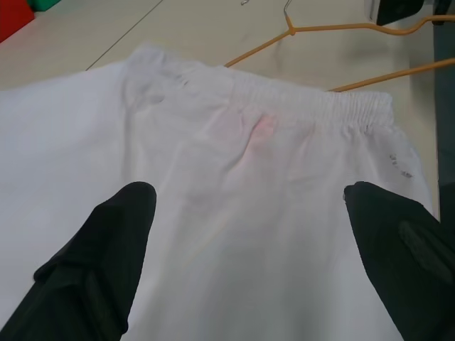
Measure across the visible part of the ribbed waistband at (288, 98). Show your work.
Physical span ≈ 24.0 cm
Edge pixels: (153, 71), (393, 119)
Apparent span = √((393 - 153)² + (119 - 71)²) = 245 px
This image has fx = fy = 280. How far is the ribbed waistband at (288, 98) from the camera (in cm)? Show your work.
Distance = focal length × physical span / apparent span = 280 × 24.0 / 245 = 27.4 cm
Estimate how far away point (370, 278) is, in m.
0.084
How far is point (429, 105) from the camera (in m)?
0.238
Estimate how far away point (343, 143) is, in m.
0.221
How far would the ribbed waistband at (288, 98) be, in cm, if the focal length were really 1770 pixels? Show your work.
Distance = focal length × physical span / apparent span = 1770 × 24.0 / 245 = 173.4 cm
